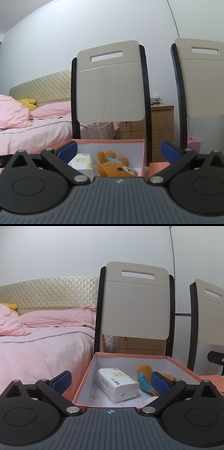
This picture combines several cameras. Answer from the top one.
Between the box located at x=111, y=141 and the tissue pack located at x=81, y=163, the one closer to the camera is the tissue pack.
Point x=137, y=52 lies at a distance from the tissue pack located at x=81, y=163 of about 46.6 centimetres.
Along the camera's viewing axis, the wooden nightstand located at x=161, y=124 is 88.6 centimetres out.
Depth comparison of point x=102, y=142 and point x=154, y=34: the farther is point x=154, y=34.
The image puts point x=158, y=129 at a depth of 89.5 centimetres.
